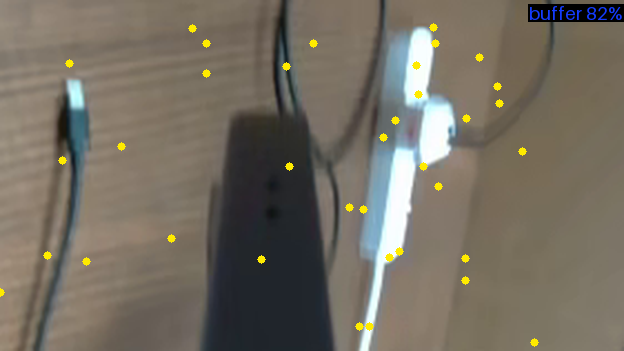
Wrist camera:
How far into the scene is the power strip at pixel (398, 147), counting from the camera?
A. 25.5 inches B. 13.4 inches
A
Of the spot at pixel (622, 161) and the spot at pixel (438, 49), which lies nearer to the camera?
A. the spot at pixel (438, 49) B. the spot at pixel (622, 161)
A
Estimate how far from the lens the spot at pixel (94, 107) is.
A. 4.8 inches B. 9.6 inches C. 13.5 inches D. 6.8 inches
C
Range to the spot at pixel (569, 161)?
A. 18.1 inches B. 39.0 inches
B
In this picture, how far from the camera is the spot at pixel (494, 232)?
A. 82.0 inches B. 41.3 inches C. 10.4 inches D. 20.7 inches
B
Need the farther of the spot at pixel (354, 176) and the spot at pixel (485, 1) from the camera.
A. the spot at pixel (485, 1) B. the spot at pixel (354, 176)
A
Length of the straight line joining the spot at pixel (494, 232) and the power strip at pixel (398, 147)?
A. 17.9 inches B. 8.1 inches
A
